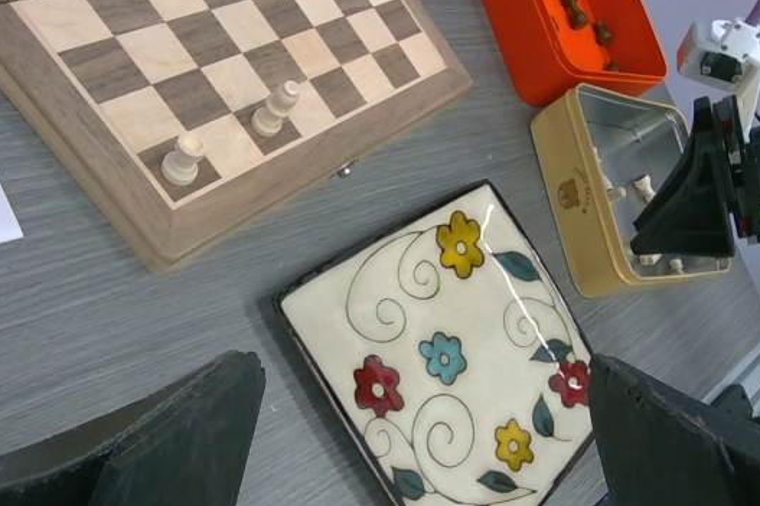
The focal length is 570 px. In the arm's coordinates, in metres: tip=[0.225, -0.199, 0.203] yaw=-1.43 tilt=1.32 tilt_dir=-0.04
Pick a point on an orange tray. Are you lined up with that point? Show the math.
Orange tray: pixel (551, 56)
Spot straight below the gripper: (219, 444)
Error right in the picture ≈ 0.221 m
Error up in the picture ≈ 0.336 m
Picture right, in the arm's axes = (cos(yaw), sin(yaw)) = (cos(-1.43), sin(-1.43)) = (0.140, -0.990)
Picture up, in the arm's axes = (-sin(yaw), cos(yaw)) = (0.990, 0.140)
Move = error right * picture right + error up * picture up = 0.221 * (0.140, -0.990) + 0.336 * (0.990, 0.140) = (0.364, -0.172) m
New position = tip + move = (0.225, -0.199) + (0.364, -0.172) = (0.589, -0.371) m
Length of the move = sqrt(0.364^2 + (-0.172)^2) = 0.403 m
Lined up (within 0.02 m)? 0.403 >= 0.02, so no
